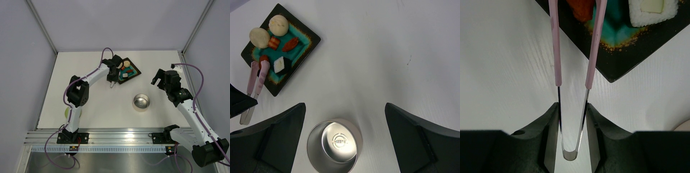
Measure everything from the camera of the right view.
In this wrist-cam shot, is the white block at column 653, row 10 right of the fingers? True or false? true
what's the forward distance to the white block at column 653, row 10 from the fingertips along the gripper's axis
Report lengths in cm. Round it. That'd be 5 cm.
